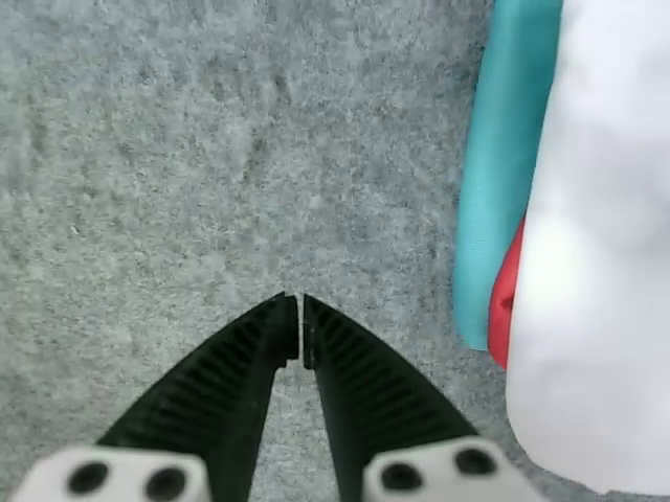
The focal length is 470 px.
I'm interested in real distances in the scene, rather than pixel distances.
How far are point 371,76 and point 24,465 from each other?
272 millimetres

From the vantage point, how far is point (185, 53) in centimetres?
17.1

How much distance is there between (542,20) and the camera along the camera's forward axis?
14.4 cm

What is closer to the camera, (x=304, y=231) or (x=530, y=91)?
(x=530, y=91)

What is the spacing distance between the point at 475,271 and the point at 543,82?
6.8 centimetres

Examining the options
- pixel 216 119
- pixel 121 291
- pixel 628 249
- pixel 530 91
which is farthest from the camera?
pixel 121 291

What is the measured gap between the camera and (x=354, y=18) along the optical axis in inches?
6.42

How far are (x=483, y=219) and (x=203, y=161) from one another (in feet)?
0.35

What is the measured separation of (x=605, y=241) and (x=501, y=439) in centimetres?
14.0

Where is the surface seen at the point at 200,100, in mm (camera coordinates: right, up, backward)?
(-48, 54, -177)

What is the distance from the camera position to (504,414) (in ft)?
0.75

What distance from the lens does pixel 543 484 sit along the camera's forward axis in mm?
245

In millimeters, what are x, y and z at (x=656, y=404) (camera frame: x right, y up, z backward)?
(91, -45, -133)

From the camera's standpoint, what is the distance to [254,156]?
18.4cm

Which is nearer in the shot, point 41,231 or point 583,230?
point 583,230

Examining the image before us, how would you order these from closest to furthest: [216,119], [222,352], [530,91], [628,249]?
[222,352], [628,249], [530,91], [216,119]

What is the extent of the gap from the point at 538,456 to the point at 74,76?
0.21 m

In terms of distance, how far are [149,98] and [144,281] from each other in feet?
0.26

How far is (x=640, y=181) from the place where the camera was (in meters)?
0.13

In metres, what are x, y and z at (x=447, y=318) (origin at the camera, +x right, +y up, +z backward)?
(0.052, -0.032, -0.209)

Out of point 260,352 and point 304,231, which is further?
point 304,231

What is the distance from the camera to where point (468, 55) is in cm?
16.5

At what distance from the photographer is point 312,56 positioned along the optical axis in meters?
0.17
